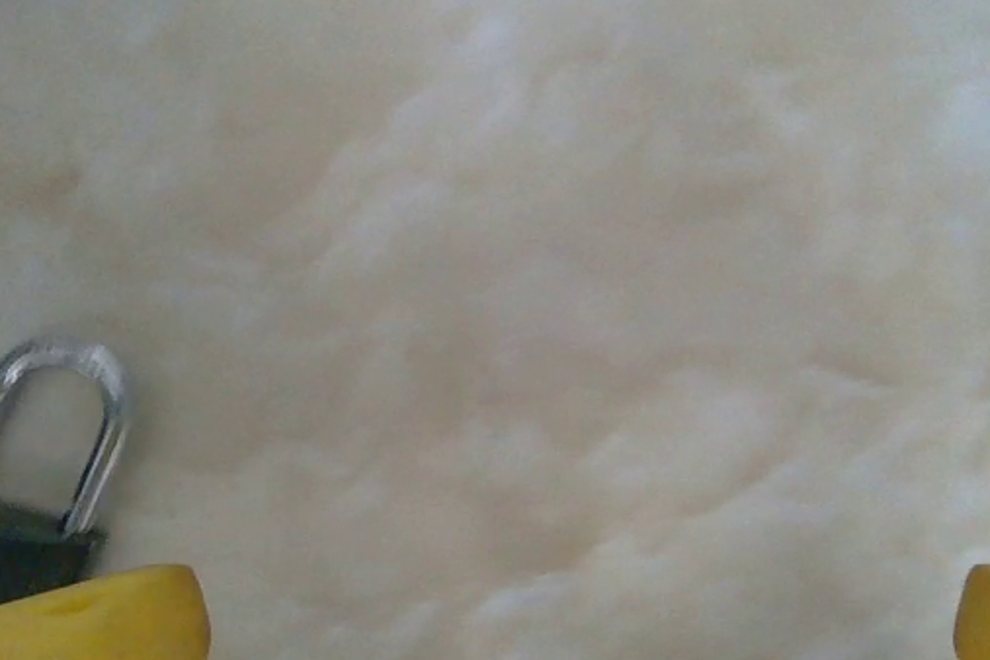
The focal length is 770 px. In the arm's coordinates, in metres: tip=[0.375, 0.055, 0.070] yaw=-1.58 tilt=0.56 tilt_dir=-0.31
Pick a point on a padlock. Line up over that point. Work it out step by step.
Padlock: at (16, 551)
Where the gripper would land: (523, 514)
Offset right in the image ≈ -0.089 m
Offset up in the image ≈ -0.003 m
Image right, in the arm's axes = (cos(yaw), sin(yaw)) = (cos(-1.58), sin(-1.58)) = (-0.009, -1.000)
Image up, in the arm's axes = (-sin(yaw), cos(yaw)) = (1.000, -0.009)
Move = offset right × image right + offset up × image up = -0.089 × (-0.009, -1.000) + (-0.003) × (1.000, -0.009) = (-0.002, 0.089) m
New position = tip + move = (0.375, 0.055) + (-0.002, 0.089) = (0.373, 0.144) m
Distance to move = √((-0.002)² + 0.089²) = 0.089 m
Lined up before the move (within 0.02 m)? 0.089 ≥ 0.02, so no
